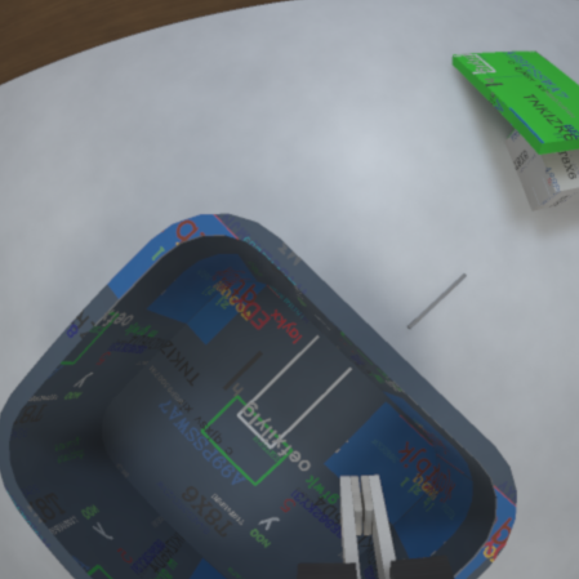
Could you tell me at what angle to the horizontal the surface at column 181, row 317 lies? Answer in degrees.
90
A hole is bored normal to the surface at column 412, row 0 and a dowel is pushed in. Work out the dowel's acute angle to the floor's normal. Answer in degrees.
0
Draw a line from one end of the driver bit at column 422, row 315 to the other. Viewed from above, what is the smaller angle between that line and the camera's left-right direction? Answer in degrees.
40
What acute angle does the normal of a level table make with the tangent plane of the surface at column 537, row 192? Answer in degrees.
0
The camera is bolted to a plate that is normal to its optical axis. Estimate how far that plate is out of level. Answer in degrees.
11
